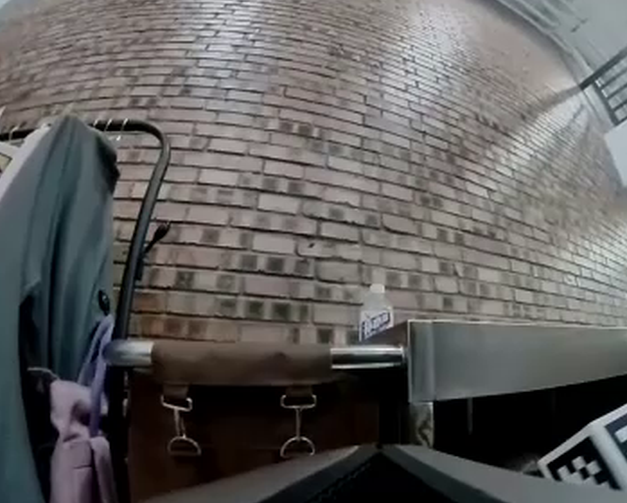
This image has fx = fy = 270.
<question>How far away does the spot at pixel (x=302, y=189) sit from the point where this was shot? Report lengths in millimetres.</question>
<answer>823 mm</answer>
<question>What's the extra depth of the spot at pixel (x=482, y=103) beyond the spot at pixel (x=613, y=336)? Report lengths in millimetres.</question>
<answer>1001 mm</answer>
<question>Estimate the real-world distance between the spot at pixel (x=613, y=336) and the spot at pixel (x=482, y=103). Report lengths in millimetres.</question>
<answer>1431 mm</answer>
